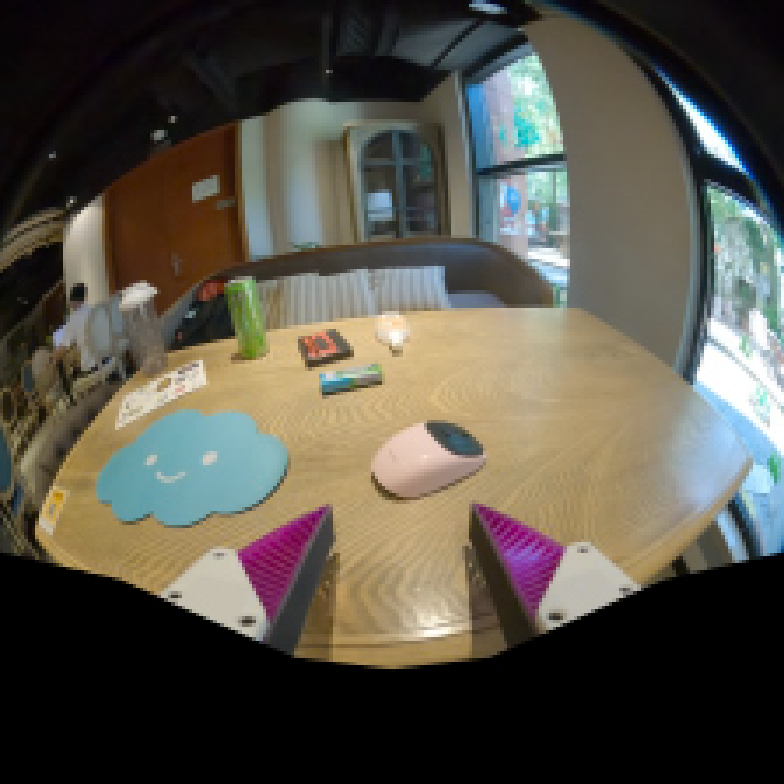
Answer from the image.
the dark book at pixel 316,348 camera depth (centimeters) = 51
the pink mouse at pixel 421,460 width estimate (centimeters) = 6
